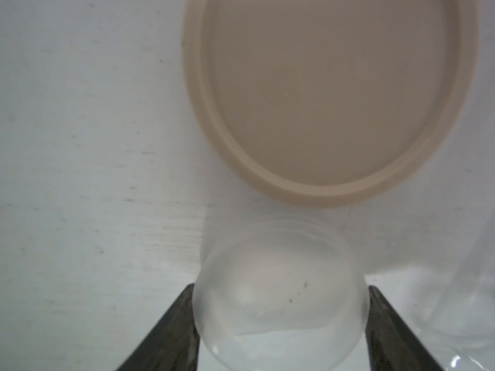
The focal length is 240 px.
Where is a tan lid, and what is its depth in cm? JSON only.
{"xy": [329, 39], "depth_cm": 7.4}
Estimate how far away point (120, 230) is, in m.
0.097
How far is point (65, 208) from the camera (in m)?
0.094
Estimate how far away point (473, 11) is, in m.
0.077
